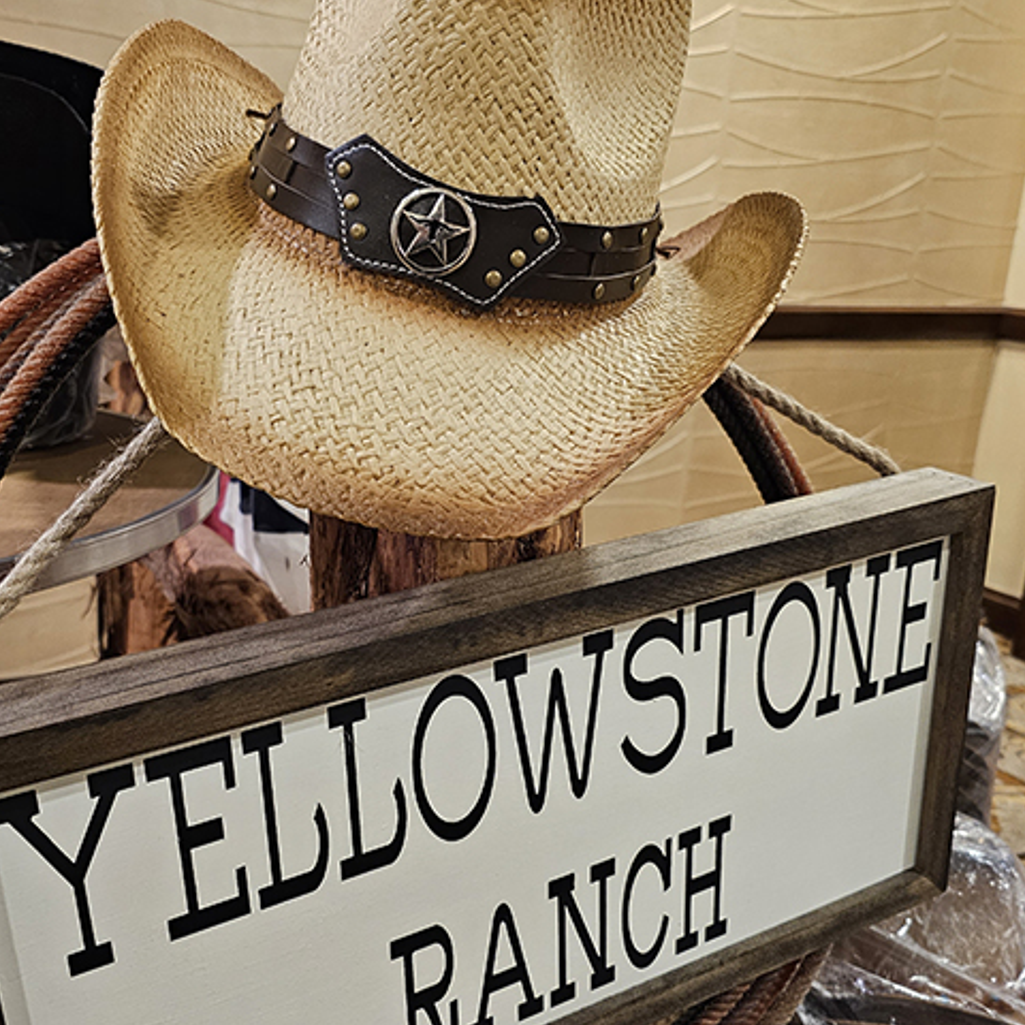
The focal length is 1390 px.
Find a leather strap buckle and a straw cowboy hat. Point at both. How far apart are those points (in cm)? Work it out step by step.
Leather strap buckle: at (447, 227), depth ≈ 59.1 cm
Straw cowboy hat: at (428, 231), depth ≈ 59.1 cm
Difference in the image plane ≈ 0.8 cm
Depth difference = 59.1 − 59.1 = 0.0 cm
Total distance = √(difference in the image plane² + depth difference²) = √(0.8² + 0.0²) = 0.8 cm
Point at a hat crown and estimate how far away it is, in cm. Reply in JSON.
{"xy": [498, 56], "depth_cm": 61.0}
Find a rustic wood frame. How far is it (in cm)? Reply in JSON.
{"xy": [364, 667], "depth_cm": 54.6}
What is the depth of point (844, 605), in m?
0.676
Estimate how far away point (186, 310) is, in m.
0.602
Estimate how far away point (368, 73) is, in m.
0.610
